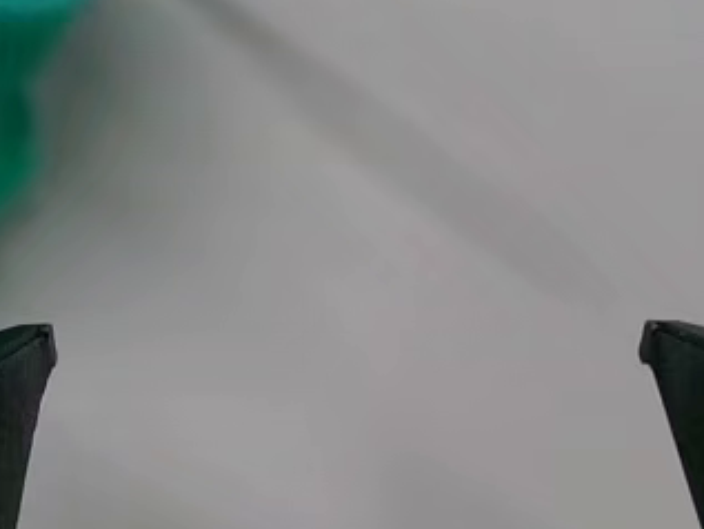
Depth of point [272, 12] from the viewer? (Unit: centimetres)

21.0cm

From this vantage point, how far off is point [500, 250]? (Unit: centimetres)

20.5cm

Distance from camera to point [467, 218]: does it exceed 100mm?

Yes

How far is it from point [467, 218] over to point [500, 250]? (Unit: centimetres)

1.0cm

